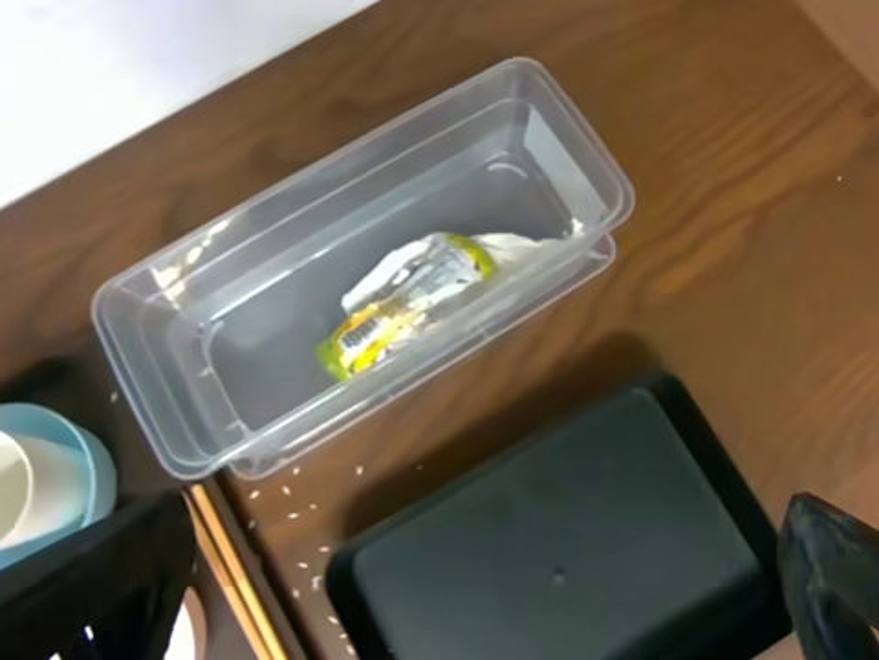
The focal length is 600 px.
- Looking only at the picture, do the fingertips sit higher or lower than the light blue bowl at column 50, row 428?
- lower
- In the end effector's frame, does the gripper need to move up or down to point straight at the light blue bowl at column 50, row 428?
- down
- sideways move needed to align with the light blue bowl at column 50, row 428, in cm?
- left 28.6 centimeters
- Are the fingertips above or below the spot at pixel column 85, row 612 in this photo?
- above
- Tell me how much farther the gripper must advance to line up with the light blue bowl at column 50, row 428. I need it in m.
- 0.254 meters
